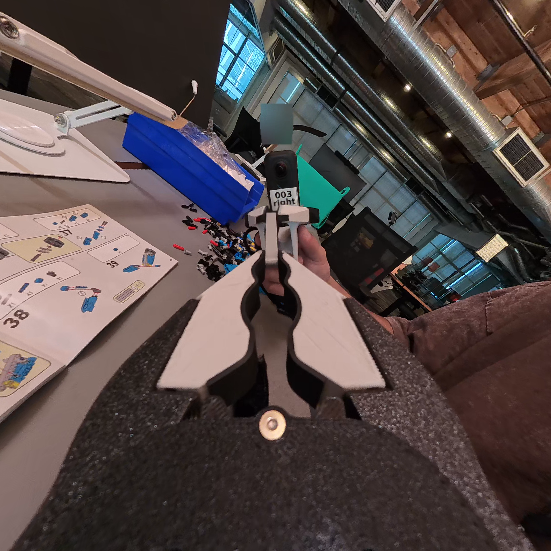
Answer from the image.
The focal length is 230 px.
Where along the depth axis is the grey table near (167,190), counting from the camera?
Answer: The grey table near (167,190) sits about 0.471 m away.
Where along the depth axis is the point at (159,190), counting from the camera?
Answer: The point at (159,190) sits about 0.454 m away.
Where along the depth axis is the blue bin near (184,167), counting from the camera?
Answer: The blue bin near (184,167) sits about 0.481 m away.
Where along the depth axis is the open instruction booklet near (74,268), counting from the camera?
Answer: The open instruction booklet near (74,268) sits about 0.209 m away.
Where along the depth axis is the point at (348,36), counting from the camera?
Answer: The point at (348,36) sits about 4.243 m away.
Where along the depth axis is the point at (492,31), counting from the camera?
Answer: The point at (492,31) sits about 2.737 m away.
